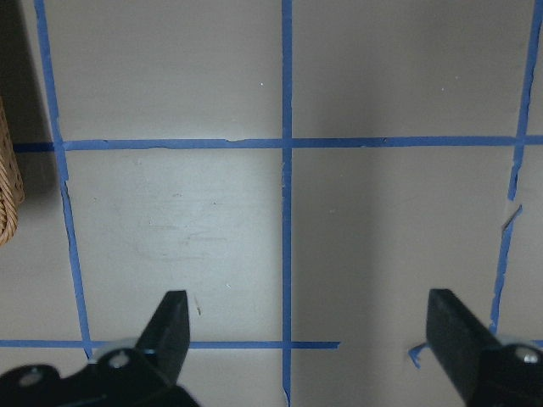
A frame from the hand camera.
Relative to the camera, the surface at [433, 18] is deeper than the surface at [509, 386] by 0.297 m.
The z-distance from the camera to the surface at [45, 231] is 0.446 m.
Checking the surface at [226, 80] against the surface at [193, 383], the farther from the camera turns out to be the surface at [193, 383].
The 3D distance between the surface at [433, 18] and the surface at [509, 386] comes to 0.381 m.
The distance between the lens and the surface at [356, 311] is 0.464 m.
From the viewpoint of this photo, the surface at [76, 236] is 0.447 m away.
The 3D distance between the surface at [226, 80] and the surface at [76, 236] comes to 0.242 m.
